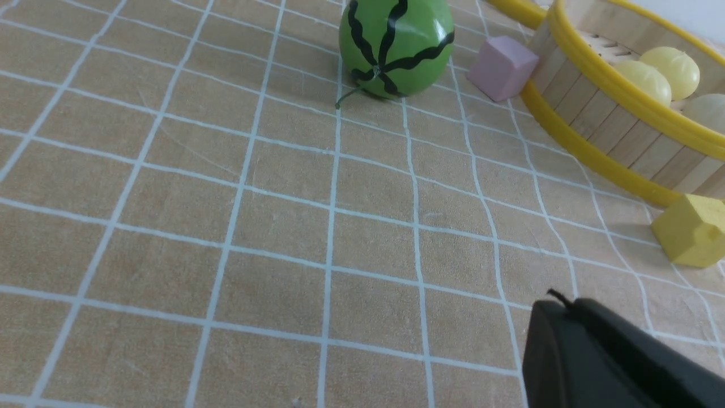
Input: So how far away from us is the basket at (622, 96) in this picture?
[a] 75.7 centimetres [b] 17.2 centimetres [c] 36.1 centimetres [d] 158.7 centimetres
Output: c
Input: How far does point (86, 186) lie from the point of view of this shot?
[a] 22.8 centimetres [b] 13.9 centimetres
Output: a
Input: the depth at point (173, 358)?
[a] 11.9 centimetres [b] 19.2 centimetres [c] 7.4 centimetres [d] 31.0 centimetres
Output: b
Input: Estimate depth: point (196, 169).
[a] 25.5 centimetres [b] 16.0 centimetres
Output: a
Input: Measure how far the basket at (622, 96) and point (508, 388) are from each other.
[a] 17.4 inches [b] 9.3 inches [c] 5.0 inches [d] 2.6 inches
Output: b
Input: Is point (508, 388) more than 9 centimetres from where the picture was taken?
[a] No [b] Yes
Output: b
